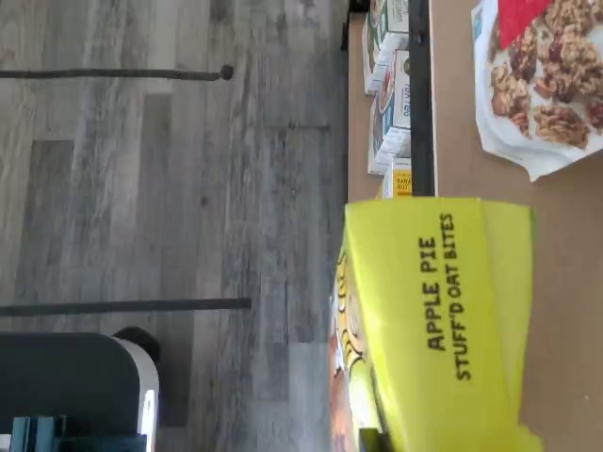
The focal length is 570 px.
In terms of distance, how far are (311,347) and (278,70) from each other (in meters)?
0.56

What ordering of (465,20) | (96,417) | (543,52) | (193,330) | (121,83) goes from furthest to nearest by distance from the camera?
1. (121,83)
2. (193,330)
3. (96,417)
4. (465,20)
5. (543,52)

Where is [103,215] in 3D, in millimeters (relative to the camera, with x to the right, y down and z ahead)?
(-393, -40, 1085)

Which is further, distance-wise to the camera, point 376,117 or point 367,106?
point 367,106

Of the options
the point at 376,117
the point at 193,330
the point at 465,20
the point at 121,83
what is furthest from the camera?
the point at 121,83

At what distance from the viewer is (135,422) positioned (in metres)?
0.67

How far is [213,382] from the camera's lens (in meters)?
1.01

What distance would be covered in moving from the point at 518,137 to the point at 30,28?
1.18 meters

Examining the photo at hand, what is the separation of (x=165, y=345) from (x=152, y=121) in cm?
44.1

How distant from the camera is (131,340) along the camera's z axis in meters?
0.85

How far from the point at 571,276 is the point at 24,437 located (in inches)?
22.07

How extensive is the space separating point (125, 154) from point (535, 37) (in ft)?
3.16

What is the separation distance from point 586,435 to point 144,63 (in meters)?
1.09

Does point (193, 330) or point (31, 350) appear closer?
point (31, 350)

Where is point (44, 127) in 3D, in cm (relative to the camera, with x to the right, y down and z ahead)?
(-52.3, -21.5, 113.0)

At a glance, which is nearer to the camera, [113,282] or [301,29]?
[113,282]

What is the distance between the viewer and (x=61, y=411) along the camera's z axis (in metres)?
0.67

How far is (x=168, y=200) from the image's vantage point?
1094 mm

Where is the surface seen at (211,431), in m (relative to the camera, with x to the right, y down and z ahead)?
(-0.170, 0.338, 0.989)

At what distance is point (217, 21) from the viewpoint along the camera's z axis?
1198 millimetres

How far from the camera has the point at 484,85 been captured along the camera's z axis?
1.064ft

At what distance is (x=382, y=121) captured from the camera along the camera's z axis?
907 mm

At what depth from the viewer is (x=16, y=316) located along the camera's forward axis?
40.70 inches
